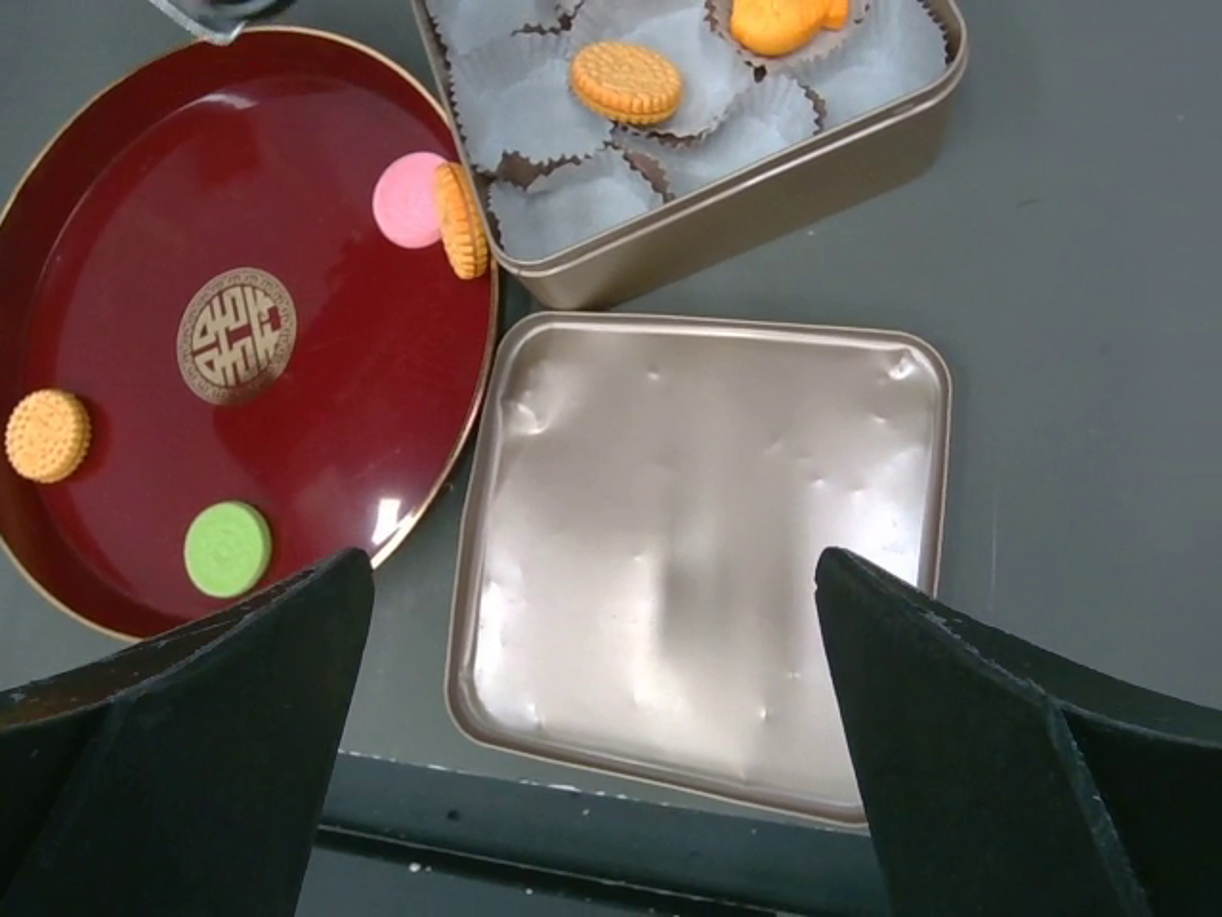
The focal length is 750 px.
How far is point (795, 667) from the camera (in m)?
0.292
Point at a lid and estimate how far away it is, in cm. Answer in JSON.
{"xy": [707, 478], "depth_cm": 31.0}
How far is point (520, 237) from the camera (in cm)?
32.8
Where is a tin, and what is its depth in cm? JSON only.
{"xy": [764, 188], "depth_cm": 28.1}
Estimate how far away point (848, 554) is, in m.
0.138
